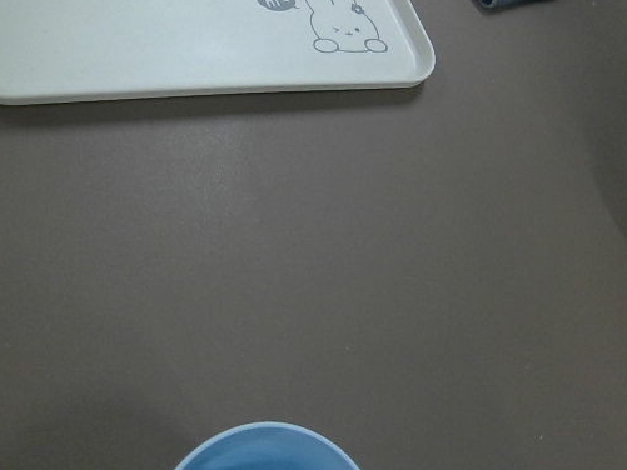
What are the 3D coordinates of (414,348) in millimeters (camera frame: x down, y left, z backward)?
(61, -54, -312)

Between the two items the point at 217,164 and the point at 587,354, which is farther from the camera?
the point at 587,354

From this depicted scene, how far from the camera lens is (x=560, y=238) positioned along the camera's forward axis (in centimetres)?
39.4

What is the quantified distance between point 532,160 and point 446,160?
0.255ft

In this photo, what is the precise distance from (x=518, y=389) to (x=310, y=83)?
0.712ft

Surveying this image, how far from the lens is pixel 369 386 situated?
0.958ft

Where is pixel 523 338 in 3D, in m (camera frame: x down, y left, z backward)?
(0.061, -0.124, -0.344)

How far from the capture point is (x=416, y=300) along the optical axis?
12.84 inches

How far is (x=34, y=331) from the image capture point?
0.803 ft

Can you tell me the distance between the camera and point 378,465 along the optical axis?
275 mm

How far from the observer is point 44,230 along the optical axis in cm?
26.5

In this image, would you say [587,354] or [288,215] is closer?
[288,215]

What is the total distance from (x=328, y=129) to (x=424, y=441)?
18.8 centimetres

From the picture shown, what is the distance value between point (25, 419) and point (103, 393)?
0.030 m

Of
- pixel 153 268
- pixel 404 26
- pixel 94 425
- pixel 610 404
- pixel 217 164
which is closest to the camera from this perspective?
pixel 94 425

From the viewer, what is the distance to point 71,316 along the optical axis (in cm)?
25.3

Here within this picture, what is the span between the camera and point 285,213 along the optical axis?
1.046 feet

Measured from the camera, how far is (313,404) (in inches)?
10.90

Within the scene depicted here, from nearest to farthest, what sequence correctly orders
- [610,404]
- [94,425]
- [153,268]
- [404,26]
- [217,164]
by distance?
[94,425]
[153,268]
[217,164]
[610,404]
[404,26]

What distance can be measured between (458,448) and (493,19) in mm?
349

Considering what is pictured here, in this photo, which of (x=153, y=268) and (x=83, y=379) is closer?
(x=83, y=379)

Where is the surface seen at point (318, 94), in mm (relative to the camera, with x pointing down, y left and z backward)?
(-89, -3, -368)

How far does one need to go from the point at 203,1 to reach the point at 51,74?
11.1 cm
